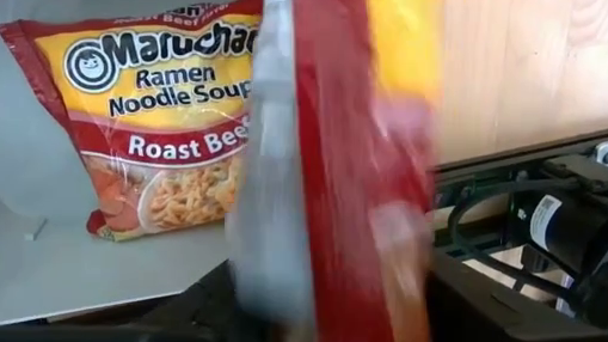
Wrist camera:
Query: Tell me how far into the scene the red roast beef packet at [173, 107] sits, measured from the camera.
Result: 17.7 centimetres
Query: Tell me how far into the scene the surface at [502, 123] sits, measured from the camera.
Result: 27.6 centimetres
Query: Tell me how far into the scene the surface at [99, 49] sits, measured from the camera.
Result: 16.7 centimetres
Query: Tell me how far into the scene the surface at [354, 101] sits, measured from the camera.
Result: 6.2 centimetres
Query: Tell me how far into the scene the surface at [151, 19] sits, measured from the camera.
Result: 16.8 centimetres
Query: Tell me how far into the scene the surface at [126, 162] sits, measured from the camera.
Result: 18.4 centimetres
